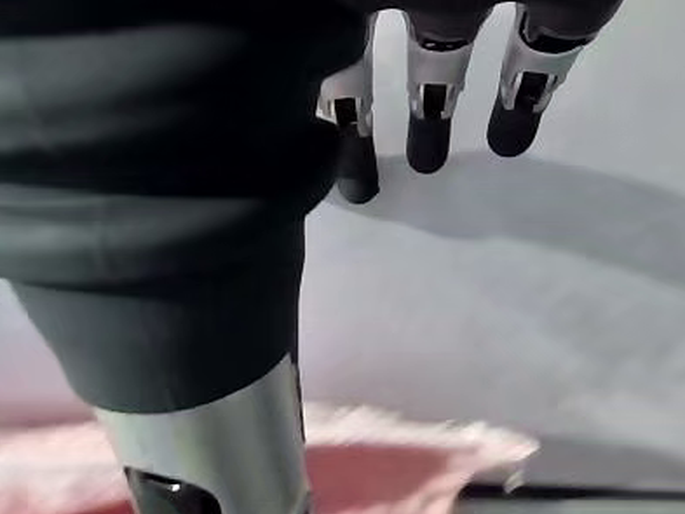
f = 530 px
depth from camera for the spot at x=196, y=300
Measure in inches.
2.3

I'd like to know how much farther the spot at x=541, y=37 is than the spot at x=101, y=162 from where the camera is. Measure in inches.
2.9

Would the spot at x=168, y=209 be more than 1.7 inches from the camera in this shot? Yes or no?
Yes

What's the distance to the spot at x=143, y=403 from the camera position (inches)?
2.4

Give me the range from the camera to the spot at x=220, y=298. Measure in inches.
2.4

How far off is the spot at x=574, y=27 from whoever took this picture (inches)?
4.0

